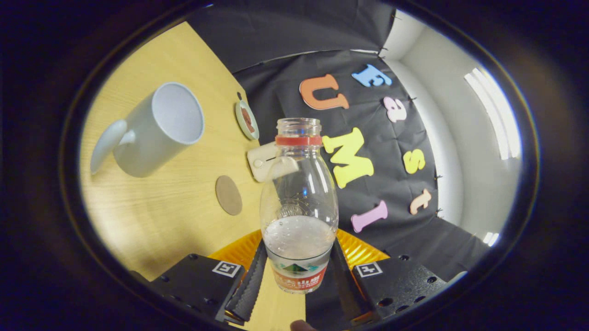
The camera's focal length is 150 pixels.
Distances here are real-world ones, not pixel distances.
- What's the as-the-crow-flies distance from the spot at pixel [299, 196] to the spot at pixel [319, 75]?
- 113.5 centimeters
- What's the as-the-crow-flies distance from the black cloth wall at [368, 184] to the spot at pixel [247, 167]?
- 74.2 centimeters
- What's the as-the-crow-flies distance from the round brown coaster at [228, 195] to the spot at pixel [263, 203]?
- 25.9 centimeters
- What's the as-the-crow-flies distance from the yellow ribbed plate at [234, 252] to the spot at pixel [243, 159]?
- 41.1 centimeters
